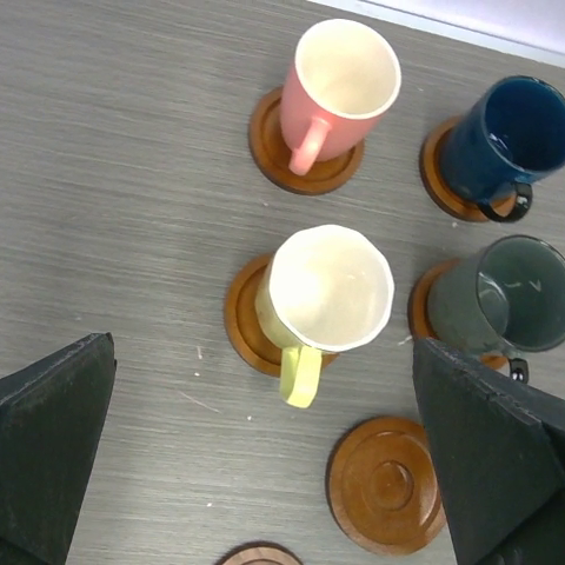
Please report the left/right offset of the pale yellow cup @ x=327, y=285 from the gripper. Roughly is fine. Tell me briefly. Roughly 2 inches right for the pale yellow cup @ x=327, y=285.
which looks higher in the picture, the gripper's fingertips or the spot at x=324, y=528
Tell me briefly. The gripper's fingertips are higher in the picture.
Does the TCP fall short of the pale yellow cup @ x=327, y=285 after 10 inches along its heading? no
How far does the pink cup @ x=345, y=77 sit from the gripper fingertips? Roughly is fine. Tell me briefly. Something like 13 inches.
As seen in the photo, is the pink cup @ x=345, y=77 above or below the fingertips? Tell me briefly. The pink cup @ x=345, y=77 appears above the fingertips in the photo.
